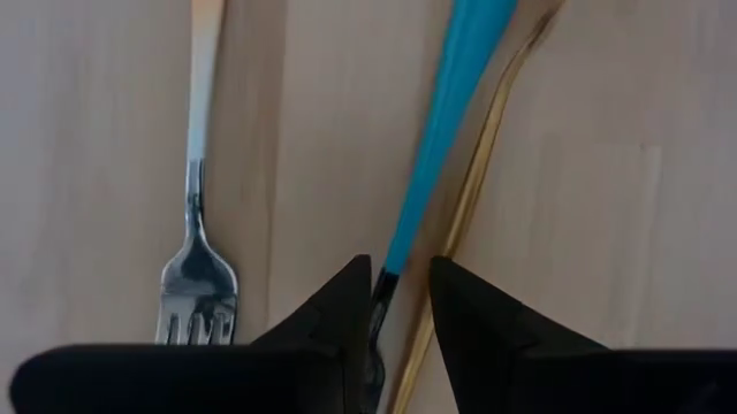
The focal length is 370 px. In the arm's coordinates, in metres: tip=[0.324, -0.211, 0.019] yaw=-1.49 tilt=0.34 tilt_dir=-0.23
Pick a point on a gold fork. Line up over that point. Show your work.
Gold fork: at (480, 170)
Where the gripper would land: (393, 263)
Error right in the image ≈ 0.032 m
Error up in the image ≈ 0.033 m
Image right, in the arm's axes = (cos(yaw), sin(yaw)) = (cos(-1.49), sin(-1.49)) = (0.081, -0.997)
Image up, in the arm's axes = (-sin(yaw), cos(yaw)) = (0.997, 0.081)
Move = error right * image right + error up * image up = 0.032 * (0.081, -0.997) + 0.033 * (0.997, 0.081) = (0.035, -0.029) m
Goal = tip + move = (0.324, -0.211) + (0.035, -0.029) = (0.359, -0.240) m
Distance to move = sqrt(0.035^2 + (-0.029)^2) = 0.045 m
Already lined up (within 0.02 m)? 0.045 >= 0.02, so no
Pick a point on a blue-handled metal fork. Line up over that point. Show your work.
Blue-handled metal fork: at (442, 137)
Where the gripper would land: (393, 263)
Error right in the image ≈ 0.017 m
Error up in the image ≈ 0.044 m
Image right, in the arm's axes = (cos(yaw), sin(yaw)) = (cos(-1.49), sin(-1.49)) = (0.081, -0.997)
Image up, in the arm's axes = (-sin(yaw), cos(yaw)) = (0.997, 0.081)
Move = error right * image right + error up * image up = 0.017 * (0.081, -0.997) + 0.044 * (0.997, 0.081) = (0.045, -0.013) m
Goal = tip + move = (0.324, -0.211) + (0.045, -0.013) = (0.369, -0.224) m
Distance to move = sqrt(0.045^2 + (-0.013)^2) = 0.047 m
Already lined up (within 0.02 m)? 0.047 >= 0.02, so no
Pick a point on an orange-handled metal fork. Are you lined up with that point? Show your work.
Orange-handled metal fork: at (198, 207)
Where the gripper would land: (393, 263)
Error right in the image ≈ -0.068 m
Error up in the image ≈ 0.020 m
Image right, in the arm's axes = (cos(yaw), sin(yaw)) = (cos(-1.49), sin(-1.49)) = (0.081, -0.997)
Image up, in the arm's axes = (-sin(yaw), cos(yaw)) = (0.997, 0.081)
Move = error right * image right + error up * image up = -0.068 * (0.081, -0.997) + 0.020 * (0.997, 0.081) = (0.014, 0.069) m
Goal = tip + move = (0.324, -0.211) + (0.014, 0.069) = (0.338, -0.142) m
Distance to move = sqrt(0.014^2 + 0.069^2) = 0.070 m
Lined up (within 0.02 m)? 0.070 >= 0.02, so no
